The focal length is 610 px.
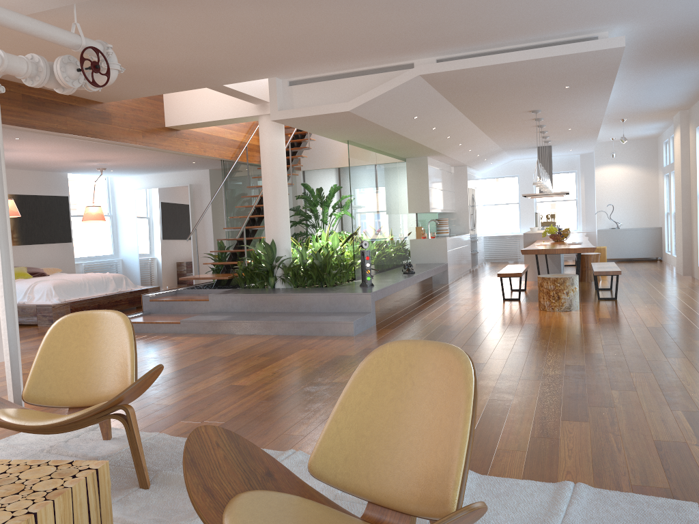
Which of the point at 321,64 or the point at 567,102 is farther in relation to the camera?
the point at 567,102

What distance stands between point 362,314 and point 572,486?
4.21 meters

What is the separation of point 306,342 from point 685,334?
136 inches

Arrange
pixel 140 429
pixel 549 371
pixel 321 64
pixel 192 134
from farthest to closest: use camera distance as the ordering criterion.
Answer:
pixel 192 134 → pixel 321 64 → pixel 549 371 → pixel 140 429

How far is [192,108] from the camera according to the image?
26.2 ft

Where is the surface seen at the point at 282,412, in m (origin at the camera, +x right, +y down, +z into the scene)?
(-0.41, 0.92, 3.72)

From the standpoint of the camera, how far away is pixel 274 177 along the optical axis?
7688 mm

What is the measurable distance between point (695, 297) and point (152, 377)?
7111 millimetres

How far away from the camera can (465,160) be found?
1213 cm

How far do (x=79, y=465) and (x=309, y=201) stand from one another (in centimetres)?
932

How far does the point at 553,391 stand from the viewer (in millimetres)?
3848

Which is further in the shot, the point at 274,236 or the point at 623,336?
the point at 274,236

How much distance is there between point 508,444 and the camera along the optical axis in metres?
3.00

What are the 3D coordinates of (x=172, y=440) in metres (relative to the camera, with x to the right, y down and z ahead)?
(-0.97, 0.97, 3.30)

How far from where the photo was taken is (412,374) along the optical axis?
193 cm

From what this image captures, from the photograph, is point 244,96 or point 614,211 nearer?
point 244,96

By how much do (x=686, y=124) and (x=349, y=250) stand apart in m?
5.95

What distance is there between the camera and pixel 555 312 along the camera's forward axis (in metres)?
6.94

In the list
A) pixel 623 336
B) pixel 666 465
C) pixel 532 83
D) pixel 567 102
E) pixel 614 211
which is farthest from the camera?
pixel 614 211

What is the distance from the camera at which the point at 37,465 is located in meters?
1.65

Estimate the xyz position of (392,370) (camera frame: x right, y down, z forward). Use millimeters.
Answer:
(141, 353, 1976)

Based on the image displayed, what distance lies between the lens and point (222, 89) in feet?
22.0

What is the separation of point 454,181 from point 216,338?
798 cm
